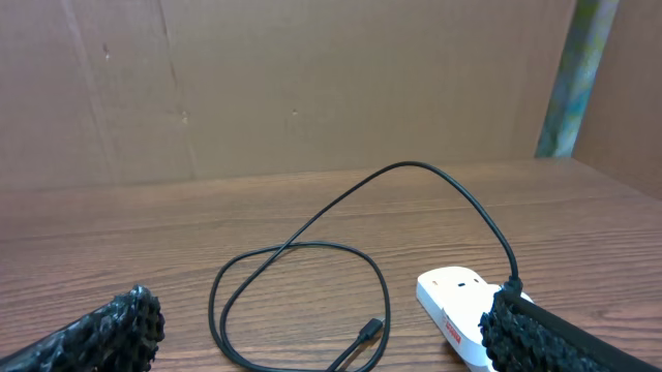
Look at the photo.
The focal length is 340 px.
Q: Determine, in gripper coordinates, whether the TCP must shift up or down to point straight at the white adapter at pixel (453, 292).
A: Move down.
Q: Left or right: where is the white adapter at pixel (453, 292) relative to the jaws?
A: My answer: right.
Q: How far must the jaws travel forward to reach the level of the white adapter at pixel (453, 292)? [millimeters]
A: Around 175 mm to go.
